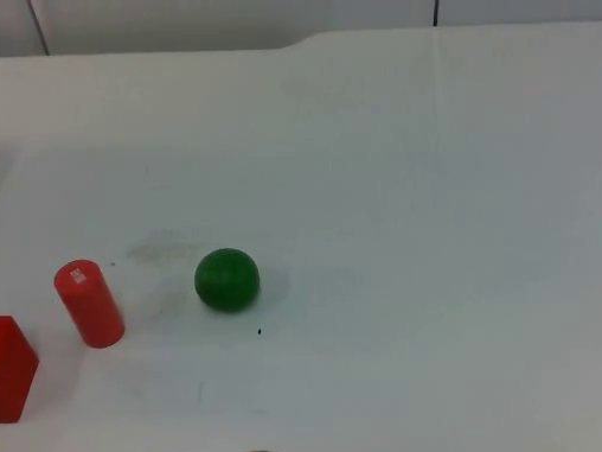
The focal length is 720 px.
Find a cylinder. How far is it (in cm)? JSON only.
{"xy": [81, 284], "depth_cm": 44.8}
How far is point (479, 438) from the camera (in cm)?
42.9
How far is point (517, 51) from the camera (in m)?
0.699
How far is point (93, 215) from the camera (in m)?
0.578
